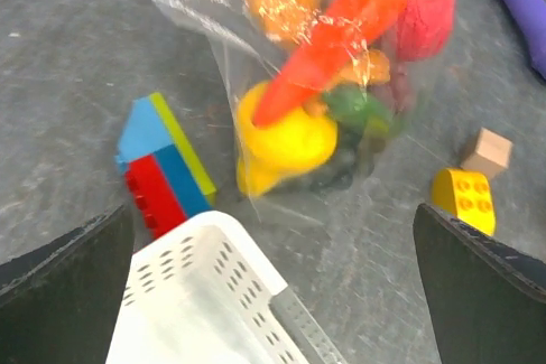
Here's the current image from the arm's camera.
What distance along the pointing axis separates the jaws from the orange carrot @ (366, 7), in inches? Answer: 7.2 inches
In a straight line, how far is the white basket @ (207, 363) from the fingertips, in inches? Answer: 8.6 inches
Before grasping the orange carrot @ (366, 7), does the gripper need to go left? (Y/N) Answer: N
